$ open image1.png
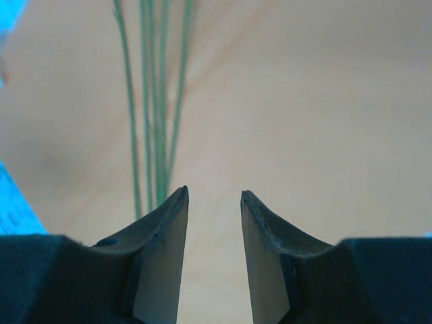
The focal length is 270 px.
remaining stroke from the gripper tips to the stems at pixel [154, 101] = 19.1 cm
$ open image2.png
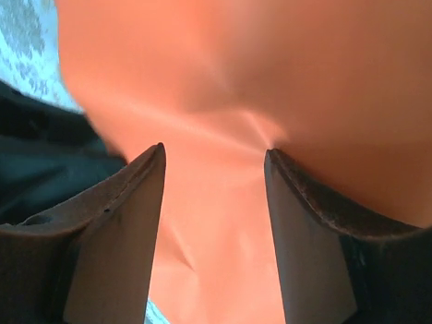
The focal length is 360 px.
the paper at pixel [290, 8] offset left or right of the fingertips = Right by 2.5 cm
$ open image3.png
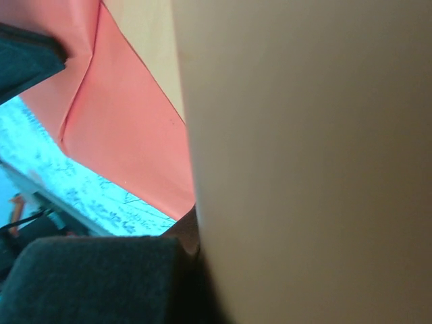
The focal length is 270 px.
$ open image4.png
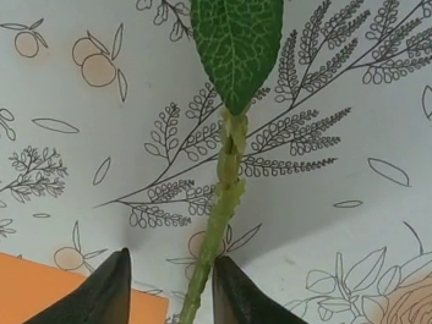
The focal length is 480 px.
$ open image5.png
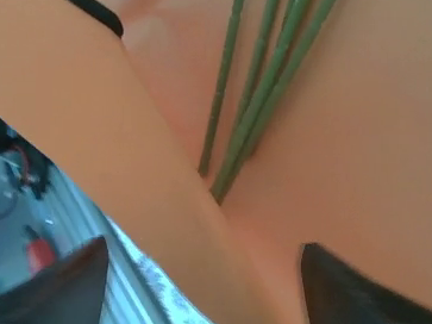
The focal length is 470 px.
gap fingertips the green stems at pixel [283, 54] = 10.7 cm
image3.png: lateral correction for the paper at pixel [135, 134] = Left by 4.9 cm
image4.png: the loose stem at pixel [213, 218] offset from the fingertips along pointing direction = 0.7 cm
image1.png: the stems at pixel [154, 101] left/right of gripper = Left
